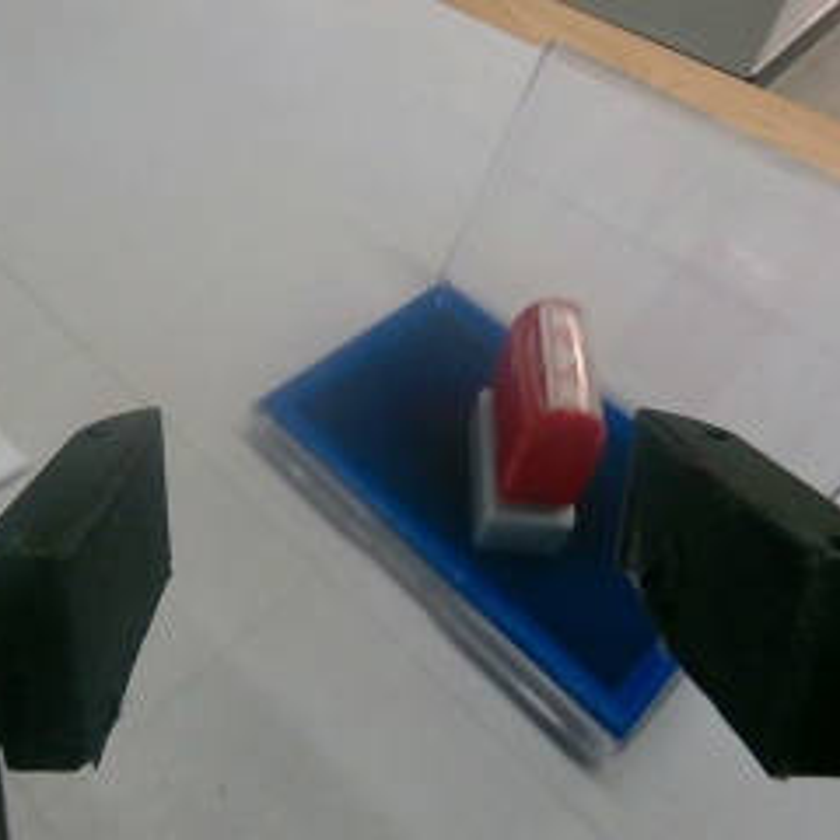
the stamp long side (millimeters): 66
